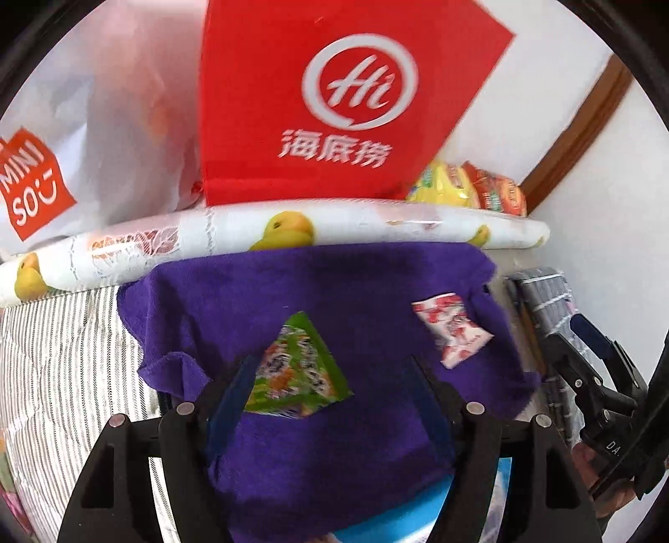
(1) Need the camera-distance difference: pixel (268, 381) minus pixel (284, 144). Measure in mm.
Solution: About -29 millimetres
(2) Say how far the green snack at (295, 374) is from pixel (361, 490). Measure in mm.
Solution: About 108 millimetres
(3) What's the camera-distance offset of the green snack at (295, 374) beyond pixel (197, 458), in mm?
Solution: About 107 millimetres
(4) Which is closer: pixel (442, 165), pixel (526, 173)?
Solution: Pixel (442, 165)
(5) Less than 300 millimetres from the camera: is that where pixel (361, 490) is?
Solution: Yes
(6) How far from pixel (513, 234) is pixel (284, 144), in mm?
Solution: About 356 millimetres
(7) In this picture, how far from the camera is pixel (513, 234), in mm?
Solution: About 321 millimetres
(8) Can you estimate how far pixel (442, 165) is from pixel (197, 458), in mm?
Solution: About 406 millimetres
